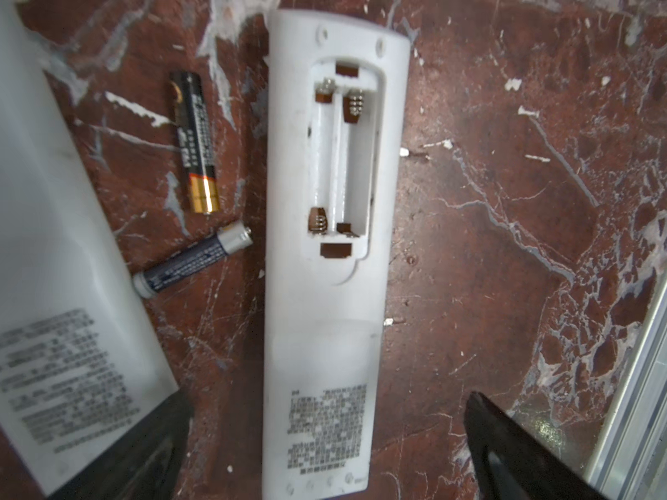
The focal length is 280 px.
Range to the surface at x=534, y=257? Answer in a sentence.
The surface at x=534, y=257 lies at roughly 153 millimeters from the camera.

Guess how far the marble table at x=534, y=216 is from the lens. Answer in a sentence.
The z-distance from the camera to the marble table at x=534, y=216 is 148 millimeters.

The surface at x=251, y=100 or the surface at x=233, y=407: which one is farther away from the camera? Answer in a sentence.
Between the surface at x=251, y=100 and the surface at x=233, y=407, the one lying at greater depth is the surface at x=233, y=407.

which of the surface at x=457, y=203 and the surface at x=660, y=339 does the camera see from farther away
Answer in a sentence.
Given the surface at x=457, y=203 and the surface at x=660, y=339, the farther one from the lens is the surface at x=660, y=339.

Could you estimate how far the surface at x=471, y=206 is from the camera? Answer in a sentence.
Relative to the camera, the surface at x=471, y=206 sits at a depth of 137 millimeters.

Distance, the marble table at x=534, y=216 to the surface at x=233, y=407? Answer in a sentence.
The vector from the marble table at x=534, y=216 to the surface at x=233, y=407 has a length of 171 millimeters.

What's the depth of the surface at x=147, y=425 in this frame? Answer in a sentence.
The image puts the surface at x=147, y=425 at a depth of 77 millimeters.

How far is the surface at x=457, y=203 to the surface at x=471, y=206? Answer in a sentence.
The surface at x=457, y=203 and the surface at x=471, y=206 are 8 millimeters apart.

